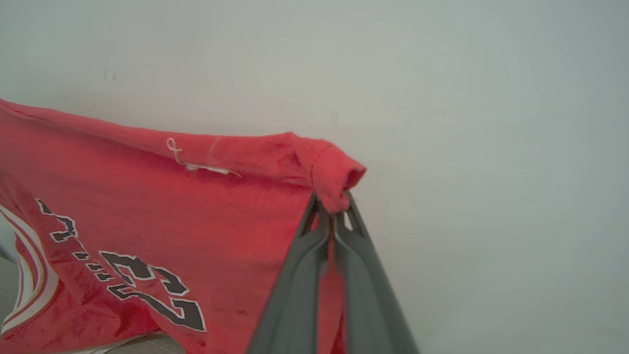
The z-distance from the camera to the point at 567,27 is 6.1 in.
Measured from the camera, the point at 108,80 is 10.5 in away.
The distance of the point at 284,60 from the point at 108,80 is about 7.4 in.
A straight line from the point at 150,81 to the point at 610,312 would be 19.9 in long.
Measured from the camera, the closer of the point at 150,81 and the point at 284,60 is the point at 284,60.
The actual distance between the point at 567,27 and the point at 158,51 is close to 12.1 in.
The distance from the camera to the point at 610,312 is 9.4 in.
